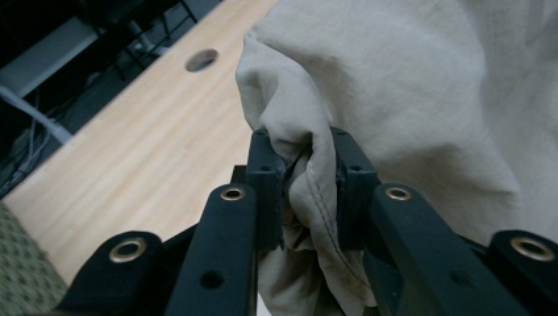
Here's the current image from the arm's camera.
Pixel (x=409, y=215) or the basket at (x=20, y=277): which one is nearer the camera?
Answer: It looks like pixel (x=409, y=215) is nearer.
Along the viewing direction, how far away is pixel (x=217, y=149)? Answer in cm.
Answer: That's 28.7 centimetres.
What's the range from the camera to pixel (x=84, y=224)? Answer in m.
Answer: Maybe 0.278 metres.
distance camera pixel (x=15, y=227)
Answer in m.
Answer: It's roughly 0.286 metres from the lens.
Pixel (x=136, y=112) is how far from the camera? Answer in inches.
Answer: About 14.5 inches from the camera.
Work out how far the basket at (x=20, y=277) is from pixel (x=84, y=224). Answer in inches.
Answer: I get 2.8 inches.
